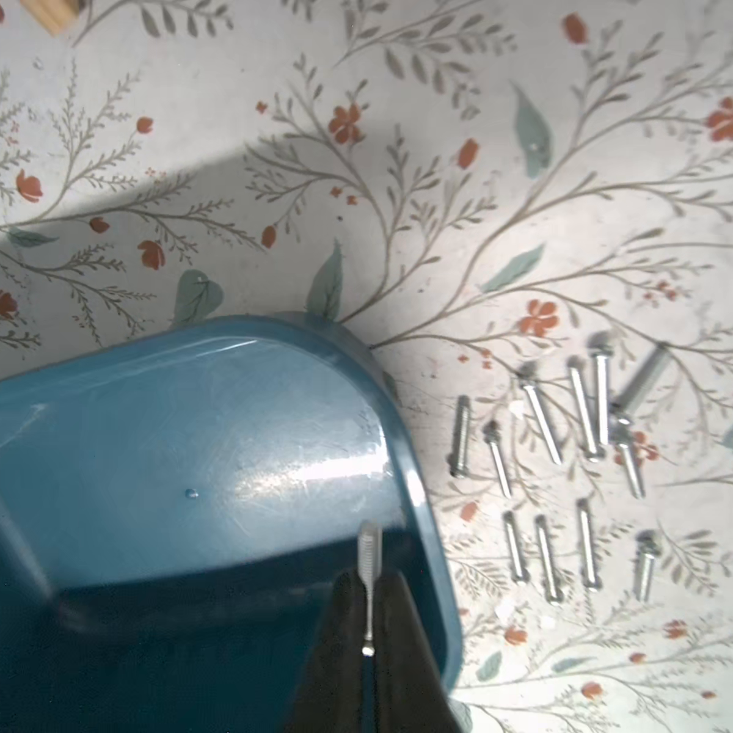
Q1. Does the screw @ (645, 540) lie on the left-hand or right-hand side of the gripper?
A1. right

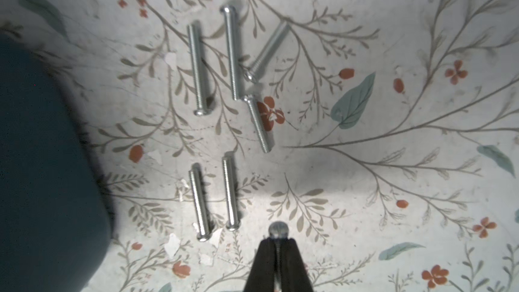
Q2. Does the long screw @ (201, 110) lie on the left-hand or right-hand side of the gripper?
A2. left

